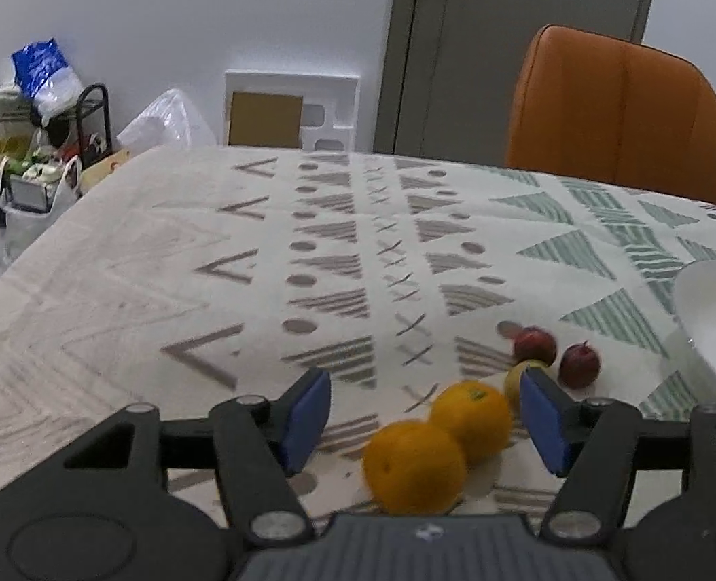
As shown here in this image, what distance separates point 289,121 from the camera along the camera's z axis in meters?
1.617

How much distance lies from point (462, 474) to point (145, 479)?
0.484ft

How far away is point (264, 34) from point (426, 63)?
0.554 metres

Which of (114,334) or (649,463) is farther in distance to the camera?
(114,334)

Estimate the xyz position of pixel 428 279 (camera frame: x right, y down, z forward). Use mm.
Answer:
(46, -7, 327)

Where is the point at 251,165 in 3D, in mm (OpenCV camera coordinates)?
(-104, -118, 470)

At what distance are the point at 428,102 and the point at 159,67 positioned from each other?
96.4 centimetres

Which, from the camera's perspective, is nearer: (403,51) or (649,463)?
(649,463)

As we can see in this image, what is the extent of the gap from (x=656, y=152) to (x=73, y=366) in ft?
2.881

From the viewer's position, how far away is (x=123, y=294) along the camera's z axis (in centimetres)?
29.6

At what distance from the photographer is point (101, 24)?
1.455m

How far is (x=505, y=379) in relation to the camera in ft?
0.880

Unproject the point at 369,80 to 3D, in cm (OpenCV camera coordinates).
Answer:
(2.7, -69.8, 158.6)

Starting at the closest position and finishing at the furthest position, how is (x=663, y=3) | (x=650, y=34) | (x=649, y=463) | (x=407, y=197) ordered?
(x=649, y=463)
(x=407, y=197)
(x=663, y=3)
(x=650, y=34)

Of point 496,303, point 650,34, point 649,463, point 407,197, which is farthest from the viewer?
point 650,34

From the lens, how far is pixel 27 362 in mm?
240

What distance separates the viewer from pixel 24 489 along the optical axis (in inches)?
2.48

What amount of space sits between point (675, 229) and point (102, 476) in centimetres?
51.7

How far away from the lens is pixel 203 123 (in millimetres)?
1552

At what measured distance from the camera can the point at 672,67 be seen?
701mm

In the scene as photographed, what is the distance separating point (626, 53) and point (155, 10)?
1.485 meters

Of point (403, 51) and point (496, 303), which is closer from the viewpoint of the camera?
point (496, 303)

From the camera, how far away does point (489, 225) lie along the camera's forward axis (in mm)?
403
